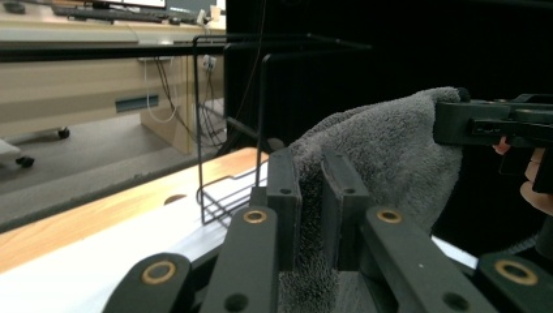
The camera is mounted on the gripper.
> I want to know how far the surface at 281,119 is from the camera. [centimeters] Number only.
153.1
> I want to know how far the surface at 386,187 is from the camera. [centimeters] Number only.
14.6
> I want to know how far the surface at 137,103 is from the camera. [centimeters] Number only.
141.8
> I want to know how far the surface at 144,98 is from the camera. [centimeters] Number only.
143.1
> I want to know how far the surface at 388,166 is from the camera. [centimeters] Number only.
14.5
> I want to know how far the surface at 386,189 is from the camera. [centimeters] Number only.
14.7
